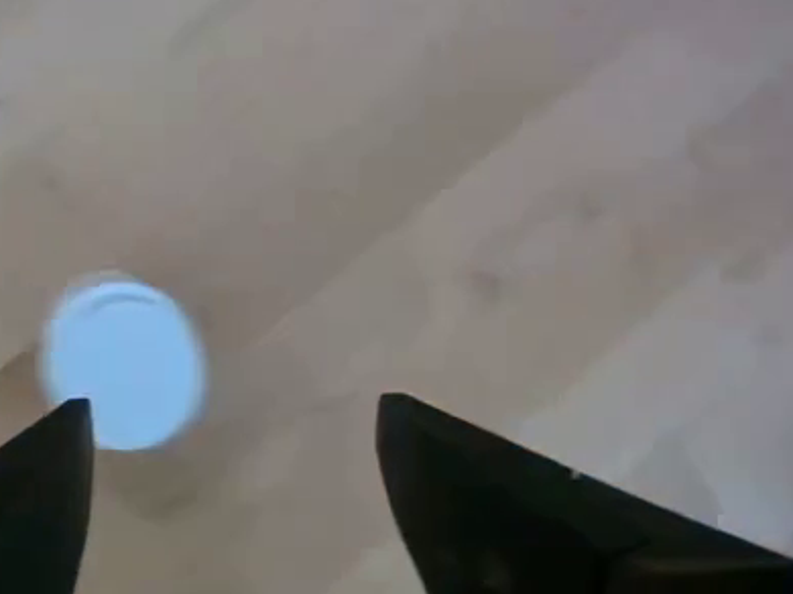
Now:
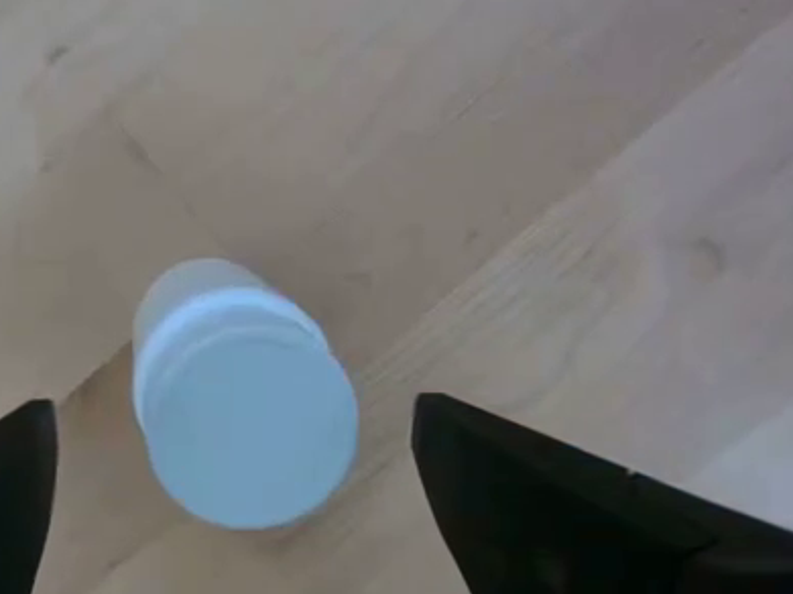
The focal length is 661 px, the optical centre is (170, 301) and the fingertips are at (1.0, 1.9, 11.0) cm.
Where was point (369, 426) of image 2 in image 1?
[226, 409]
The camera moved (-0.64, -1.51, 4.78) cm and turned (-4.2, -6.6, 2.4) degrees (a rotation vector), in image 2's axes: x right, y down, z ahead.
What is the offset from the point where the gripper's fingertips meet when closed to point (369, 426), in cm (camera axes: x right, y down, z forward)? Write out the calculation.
Match in image 1: (226, 409)
Lens distortion: small
With the camera's turn undone = (226, 409) rotated by (4.2, 6.6, -2.4) degrees = (306, 357)
Parallax in y = 357 - 426 = -69 px
Pixels from centre = 357 - 301 = 56 px
Depth = (focal length * move down - pixels from centre * move ahead) / parallax = (661 * (-1.51) - 56 * 4.78) / (-69) = (-998.11 - 267.68) / (-69) = -1265.79 / (-69) = 18.3 cm
Right of the camera = (x - centre x) * depth / focal length = (369 - 170) * 18.3 / 661 = 5.5 cm
Down from the camera = (y - centre y) * depth / focal length = (426 - 301) * 18.3 / 661 = 3.5 cm
Offset = (right, down, depth) - fingertips = (5.5, 3.5, 18.3) - (1.0, 1.9, 11.0) = (4.5, 1.6, 7.3) cm
Between the fingers? no
